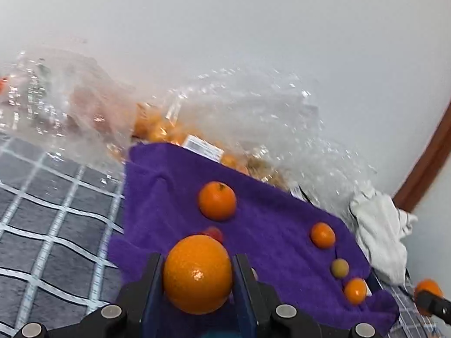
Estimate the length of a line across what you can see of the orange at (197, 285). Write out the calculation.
Actual size ≈ 3.6 cm
Edge pixels: (197, 234), (197, 314)
Apparent size = 314 - 234 = 80 px
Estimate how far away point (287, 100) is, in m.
0.453
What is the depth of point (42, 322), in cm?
12.6
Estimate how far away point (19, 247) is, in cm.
15.6
